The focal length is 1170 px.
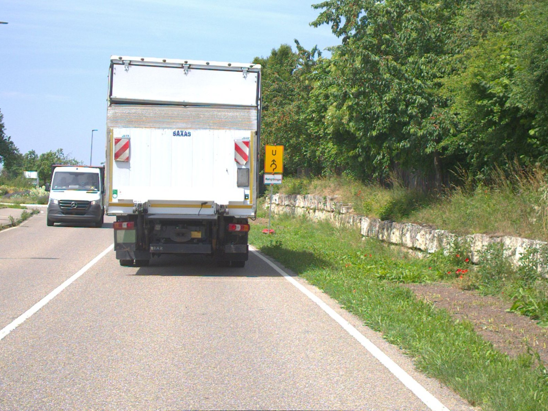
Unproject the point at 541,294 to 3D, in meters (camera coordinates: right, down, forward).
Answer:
(3.59, 1.19, 15.82)

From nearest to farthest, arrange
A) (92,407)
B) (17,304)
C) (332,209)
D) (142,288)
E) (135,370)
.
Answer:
(92,407), (135,370), (17,304), (142,288), (332,209)

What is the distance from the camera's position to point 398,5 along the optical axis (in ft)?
106

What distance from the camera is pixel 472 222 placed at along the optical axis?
23.3 m

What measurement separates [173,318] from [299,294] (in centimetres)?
366

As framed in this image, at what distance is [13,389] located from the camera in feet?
28.9

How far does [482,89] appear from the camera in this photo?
23699 mm

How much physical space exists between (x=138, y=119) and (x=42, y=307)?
5298mm

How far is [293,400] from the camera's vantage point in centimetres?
847

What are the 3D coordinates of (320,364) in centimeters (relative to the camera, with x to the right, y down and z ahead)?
(40, 137, 1021)

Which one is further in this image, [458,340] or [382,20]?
[382,20]

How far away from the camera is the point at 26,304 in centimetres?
1480

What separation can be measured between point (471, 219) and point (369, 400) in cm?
1555

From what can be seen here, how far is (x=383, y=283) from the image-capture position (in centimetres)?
1849

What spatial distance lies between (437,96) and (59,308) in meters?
14.8

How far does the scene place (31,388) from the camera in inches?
350

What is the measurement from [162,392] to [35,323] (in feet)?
15.0

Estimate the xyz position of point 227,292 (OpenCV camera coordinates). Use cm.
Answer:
(-68, 126, 1710)

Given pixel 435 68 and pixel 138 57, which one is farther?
pixel 435 68

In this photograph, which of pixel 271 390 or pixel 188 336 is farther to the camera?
pixel 188 336

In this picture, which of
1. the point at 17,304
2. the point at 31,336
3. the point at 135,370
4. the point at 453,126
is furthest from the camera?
the point at 453,126

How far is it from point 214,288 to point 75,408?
969 centimetres

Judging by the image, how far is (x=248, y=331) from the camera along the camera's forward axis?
41.4ft
